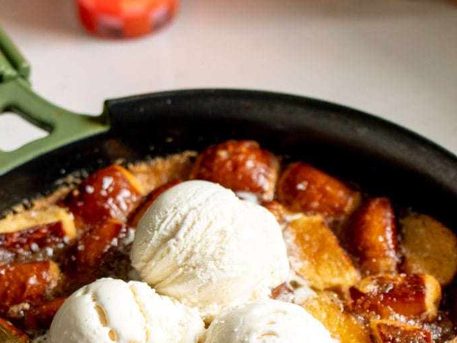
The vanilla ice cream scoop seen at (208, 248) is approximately 62 mm in width.
